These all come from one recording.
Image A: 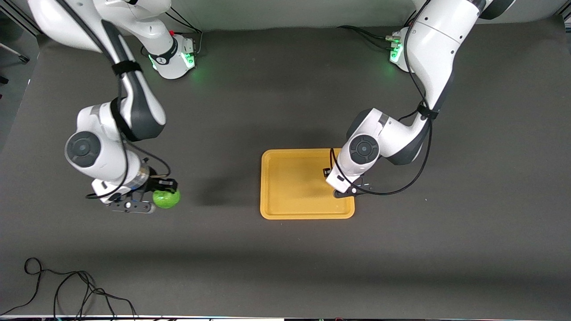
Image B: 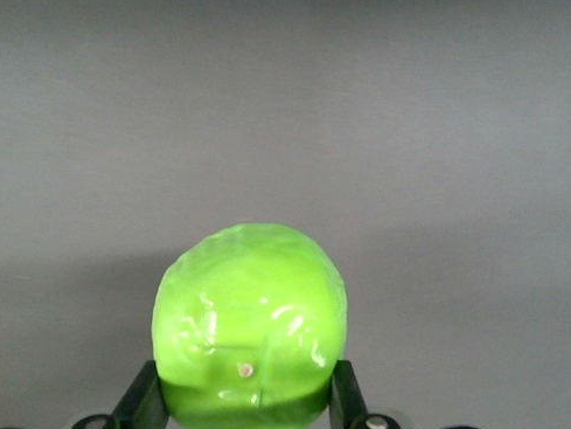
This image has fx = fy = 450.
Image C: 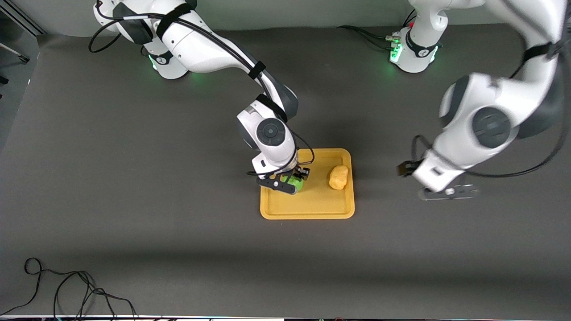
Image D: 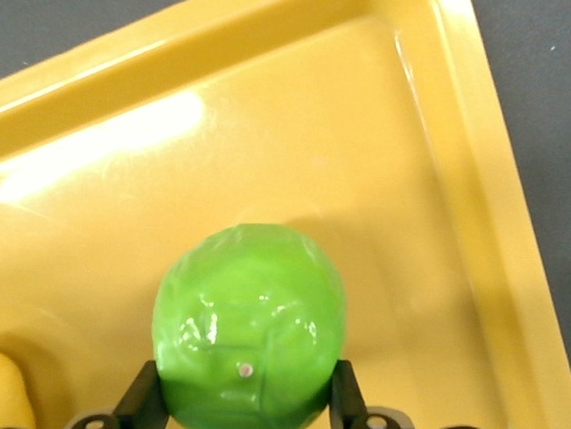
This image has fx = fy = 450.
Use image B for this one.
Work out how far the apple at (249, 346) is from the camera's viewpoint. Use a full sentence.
The scene depth at the apple at (249, 346) is 12.7 cm.
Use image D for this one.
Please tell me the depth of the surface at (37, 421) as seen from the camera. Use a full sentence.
The surface at (37, 421) is at a depth of 24.0 cm.
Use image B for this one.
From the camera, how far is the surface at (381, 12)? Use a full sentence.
Along the camera's viewing axis, the surface at (381, 12) is 33.2 cm out.
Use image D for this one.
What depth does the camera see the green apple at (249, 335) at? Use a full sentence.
From where the picture was taken, the green apple at (249, 335) is about 12.5 cm away.
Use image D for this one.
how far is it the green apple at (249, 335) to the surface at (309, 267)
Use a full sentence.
Between the green apple at (249, 335) and the surface at (309, 267), the distance is 2.8 cm.
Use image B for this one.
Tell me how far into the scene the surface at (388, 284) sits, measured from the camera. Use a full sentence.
The range from the camera to the surface at (388, 284) is 35.5 cm.
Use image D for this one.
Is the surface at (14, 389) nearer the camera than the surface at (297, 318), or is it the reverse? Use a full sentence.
Of the surface at (14, 389) and the surface at (297, 318), the camera is closer to the surface at (297, 318).
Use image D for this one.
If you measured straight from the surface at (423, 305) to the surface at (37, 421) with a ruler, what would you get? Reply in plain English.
Straight-line distance, the surface at (423, 305) to the surface at (37, 421): 21.6 cm.
